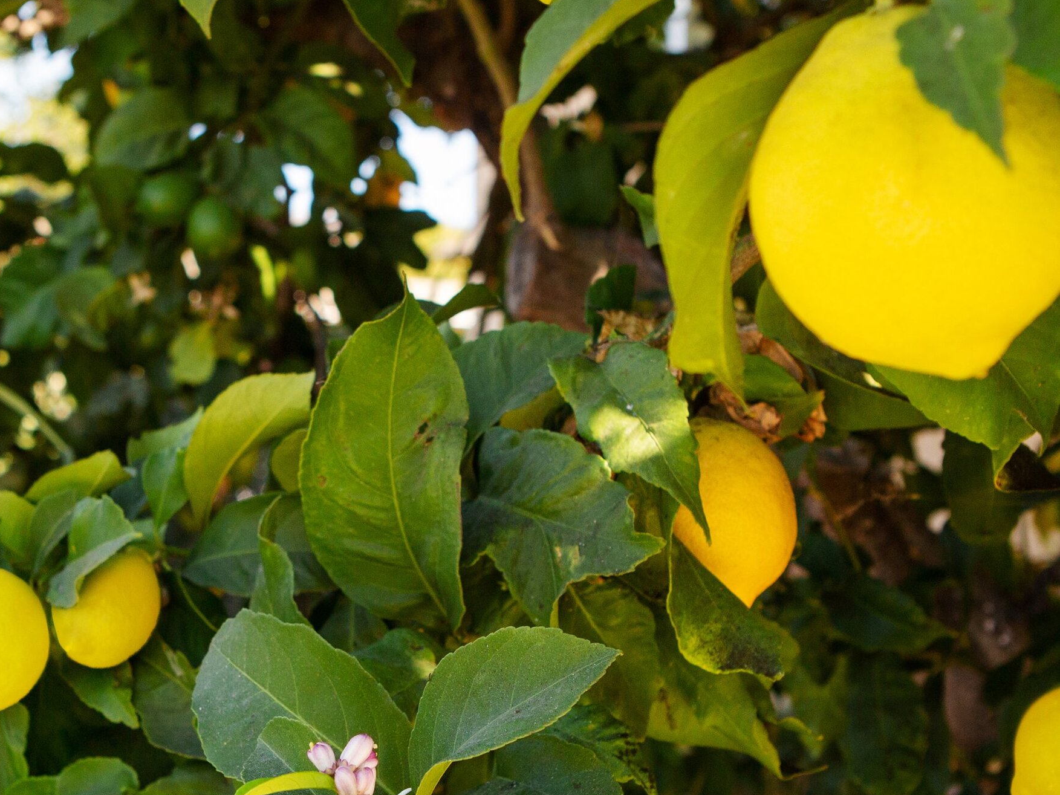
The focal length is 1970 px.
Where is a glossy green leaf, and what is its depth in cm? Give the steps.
Pixel: (716, 193)
Edges: (682, 368), (749, 51)
Size in the image = sqrt((749 - 682)**2 + (368 - 51)**2) = 324 px
True size ~ 9.6 cm
Distance = focal length * true size / size in the image = 1970 * 9.6 / 324 = 58.4 cm
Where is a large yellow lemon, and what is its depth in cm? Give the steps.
Pixel: (740, 510)
Edges: (725, 422), (753, 599)
Size in the image = sqrt((753 - 725)**2 + (599 - 422)**2) = 179 px
True size ~ 6.5 cm
Distance = focal length * true size / size in the image = 1970 * 6.5 / 179 = 71.5 cm
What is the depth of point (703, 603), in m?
0.705
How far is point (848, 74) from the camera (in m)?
0.547
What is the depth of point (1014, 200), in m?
0.542
